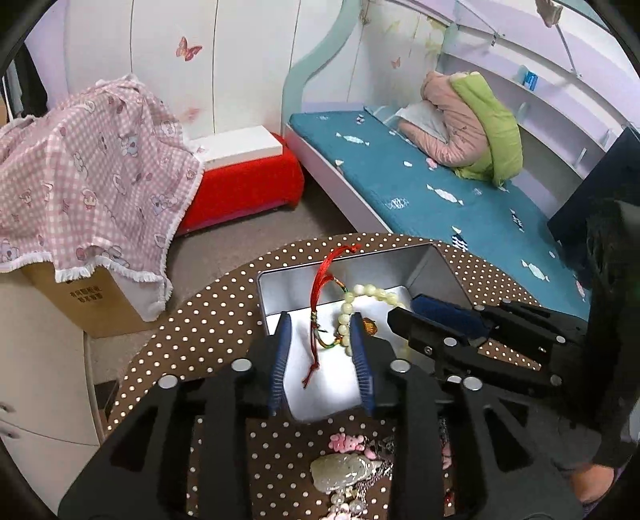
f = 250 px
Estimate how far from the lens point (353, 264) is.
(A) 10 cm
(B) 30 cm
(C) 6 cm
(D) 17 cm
(D)
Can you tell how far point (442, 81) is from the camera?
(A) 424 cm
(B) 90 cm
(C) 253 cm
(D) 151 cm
(B)
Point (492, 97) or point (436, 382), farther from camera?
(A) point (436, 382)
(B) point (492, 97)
(B)
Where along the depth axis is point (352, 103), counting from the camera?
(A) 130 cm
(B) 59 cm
(A)
